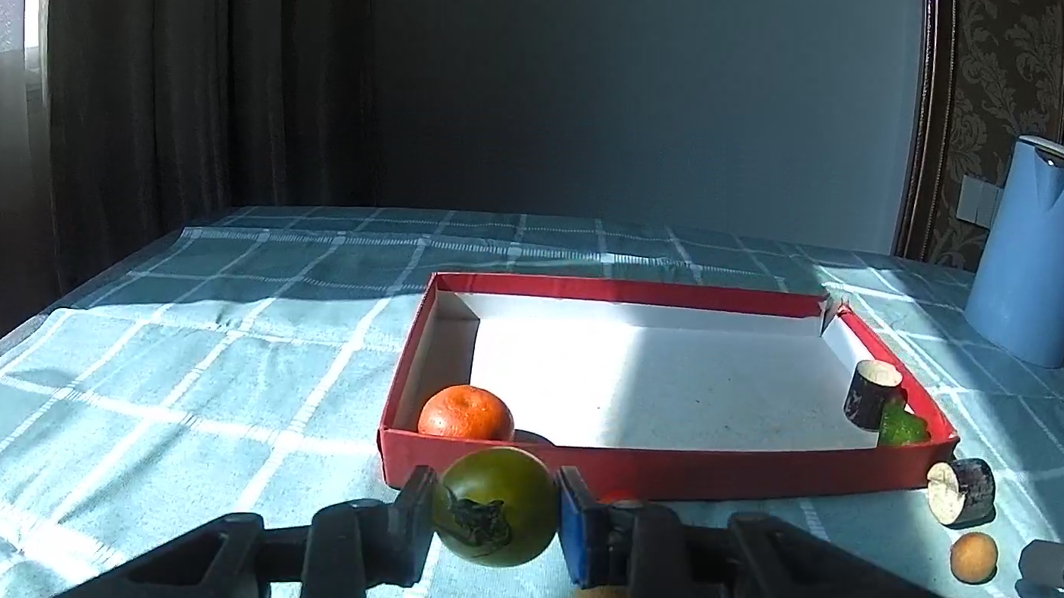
the orange at (457,412) depth value - 254 mm
longest extent of the orange at (457,412) - 40 mm
